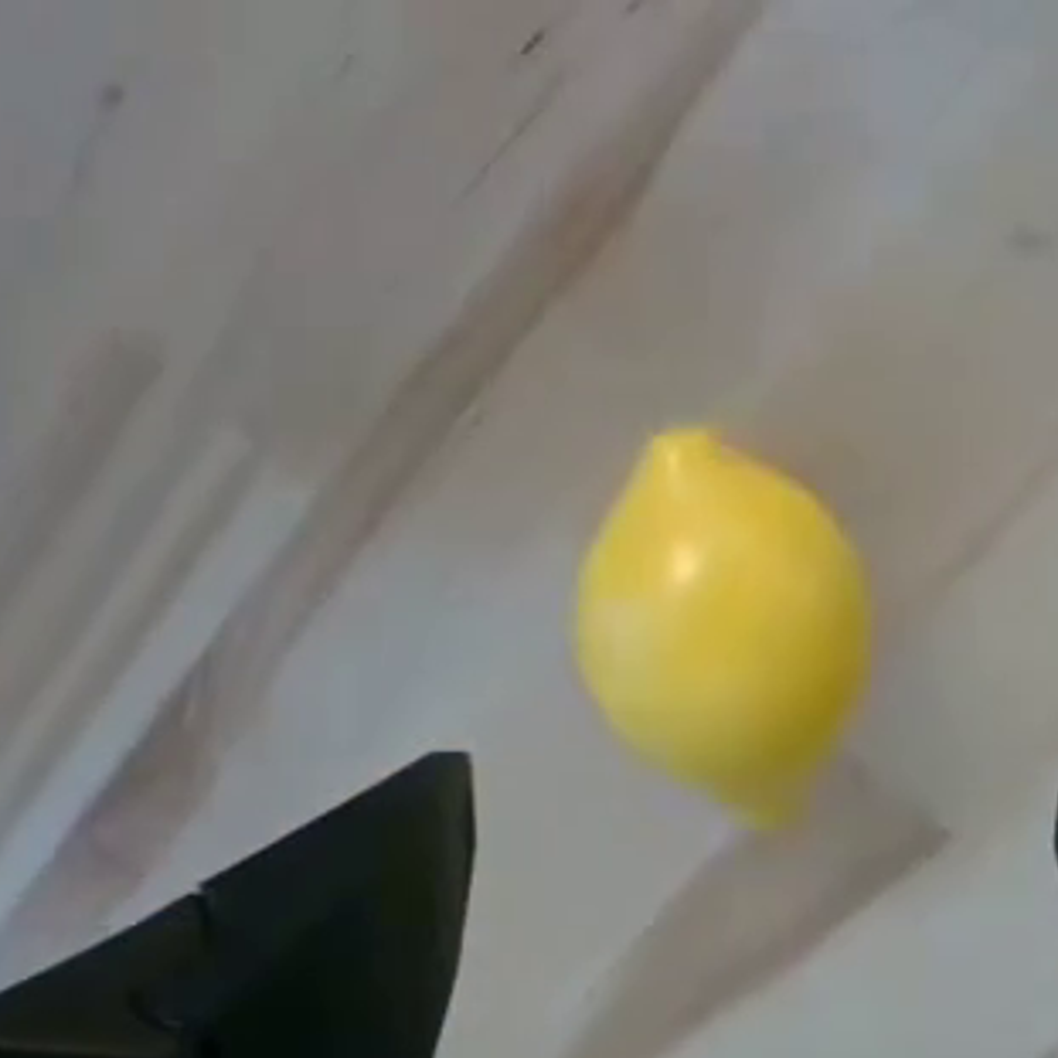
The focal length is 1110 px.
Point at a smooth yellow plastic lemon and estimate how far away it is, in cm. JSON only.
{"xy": [722, 627], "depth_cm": 14.7}
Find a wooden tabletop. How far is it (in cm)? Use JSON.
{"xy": [11, 406], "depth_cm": 17.1}
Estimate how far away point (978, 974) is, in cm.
21.4
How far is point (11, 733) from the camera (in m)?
0.189
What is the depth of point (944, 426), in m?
0.177
